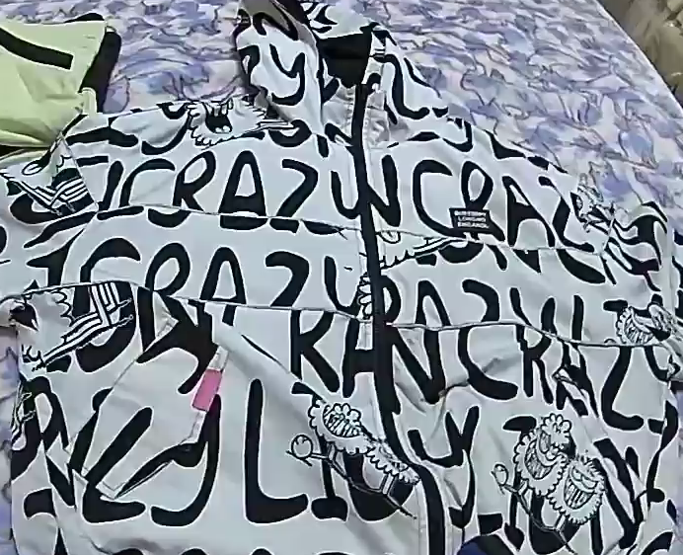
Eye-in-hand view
whats closer to the camera the surface at (249, 532) or the surface at (536, 2)
Format: JSON

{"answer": "surface at (249, 532)"}

Say which is more distant from the camera: the surface at (488, 379) or the surface at (338, 453). Format: JSON

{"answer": "surface at (488, 379)"}

Guess how far the surface at (170, 433) is from the lens. Report lengths in metres. Format: JSON

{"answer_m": 0.432}

